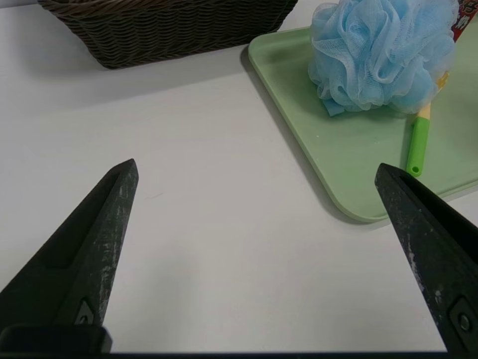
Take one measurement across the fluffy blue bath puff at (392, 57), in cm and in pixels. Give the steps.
Real span ≈ 13.3 cm
Edge pixels: (313, 57), (453, 57)
Span in pixels = 453 − 313 = 140 px
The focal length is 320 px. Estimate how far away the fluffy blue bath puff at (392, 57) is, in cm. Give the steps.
Distance = focal length × real span ÷ span in pixels = 320 × 13.3 ÷ 140 = 30.4 cm
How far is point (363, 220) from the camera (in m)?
0.28
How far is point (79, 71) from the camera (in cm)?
36.8
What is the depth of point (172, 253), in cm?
26.4
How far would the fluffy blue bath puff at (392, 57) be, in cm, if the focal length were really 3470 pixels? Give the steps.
Distance = focal length × real span ÷ span in pixels = 3470 × 13.3 ÷ 140 = 329.6 cm
